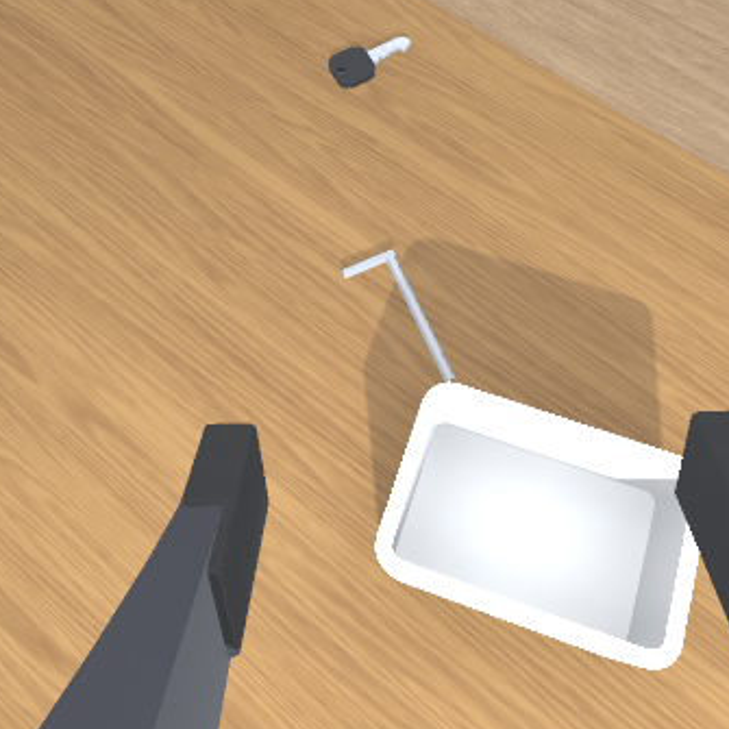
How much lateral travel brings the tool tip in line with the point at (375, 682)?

Left 2.2 cm

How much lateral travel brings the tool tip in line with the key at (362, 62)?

Left 3.2 cm

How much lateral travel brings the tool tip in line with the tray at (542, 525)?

Right 4.5 cm

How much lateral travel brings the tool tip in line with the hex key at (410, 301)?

Left 0.8 cm

